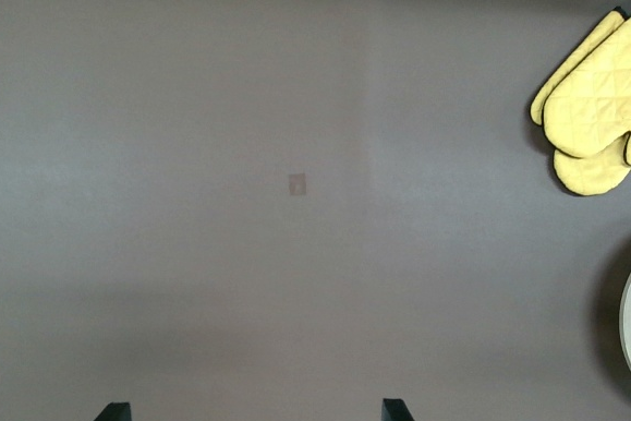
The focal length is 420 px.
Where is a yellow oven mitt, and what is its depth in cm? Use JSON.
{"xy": [587, 109], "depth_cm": 54.0}
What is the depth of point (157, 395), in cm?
60.0
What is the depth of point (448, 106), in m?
0.573
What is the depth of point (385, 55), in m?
0.570
